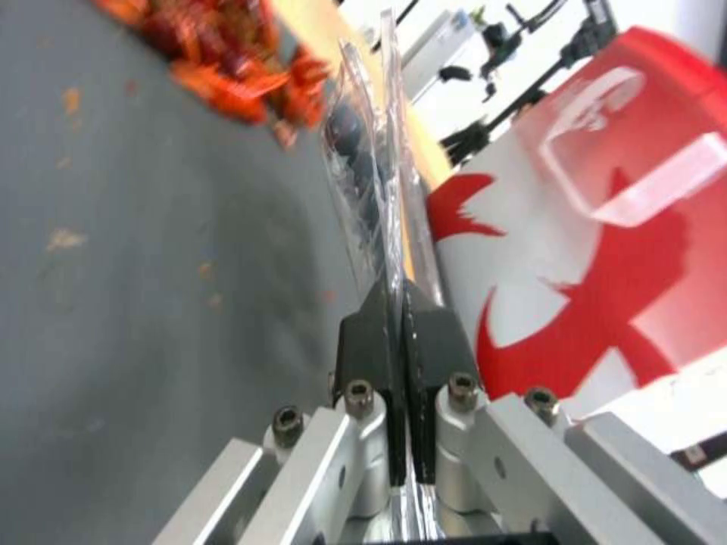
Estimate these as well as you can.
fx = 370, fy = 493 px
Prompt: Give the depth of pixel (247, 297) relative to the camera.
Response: Looks like 18.9 cm.

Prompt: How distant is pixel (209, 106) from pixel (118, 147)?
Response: 7.2 cm

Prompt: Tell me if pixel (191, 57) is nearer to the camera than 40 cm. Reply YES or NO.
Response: YES

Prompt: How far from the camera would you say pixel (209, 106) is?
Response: About 22.2 cm from the camera.

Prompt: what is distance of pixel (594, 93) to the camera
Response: 38.4 cm from the camera.

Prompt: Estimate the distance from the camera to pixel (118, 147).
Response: I'd say 16.1 cm.

